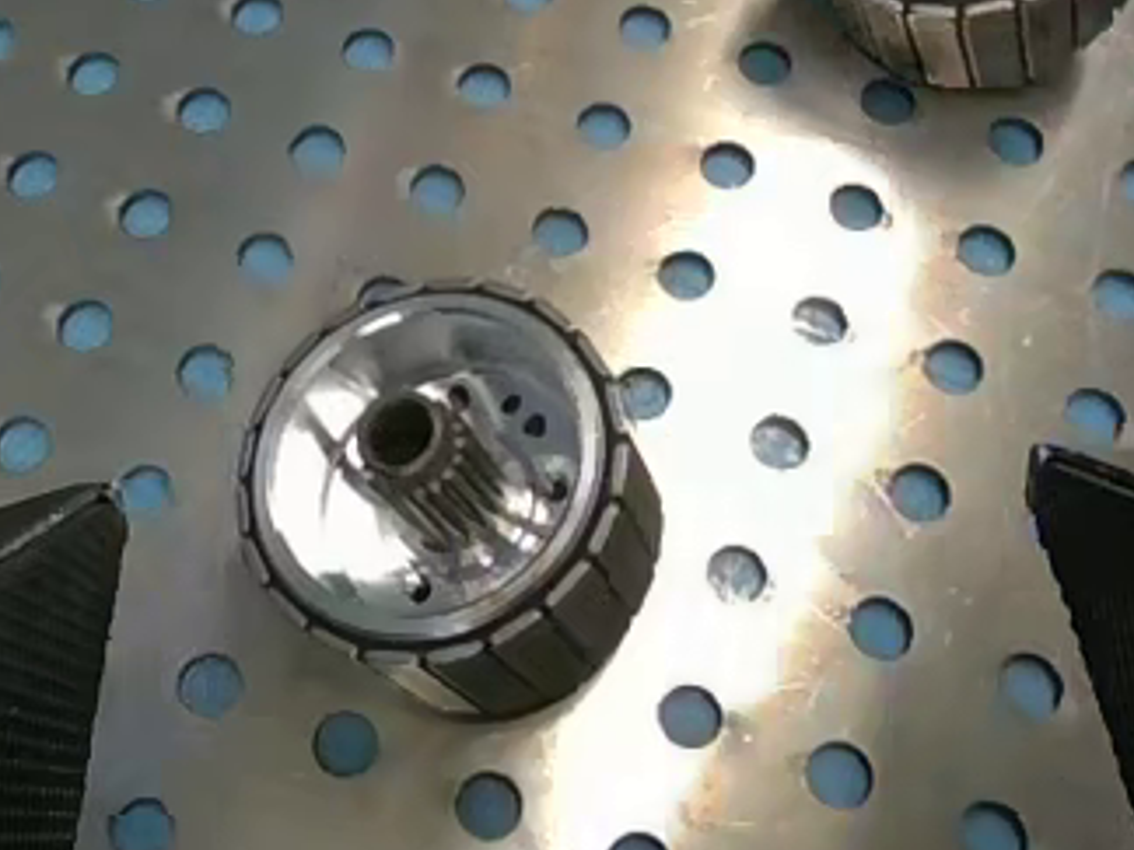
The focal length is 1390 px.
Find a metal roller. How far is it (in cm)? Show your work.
Pixel: (442, 547)
Edges: (281, 374), (638, 608)
Apparent span = √((638 − 281)² + (608 − 374)²) = 427 px
Physical span ≈ 4.7 cm
Depth = focal length × physical span / apparent span = 1390 × 4.7 / 427 = 15.3 cm
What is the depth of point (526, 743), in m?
0.150
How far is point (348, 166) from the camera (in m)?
0.185
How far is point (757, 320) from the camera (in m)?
0.171
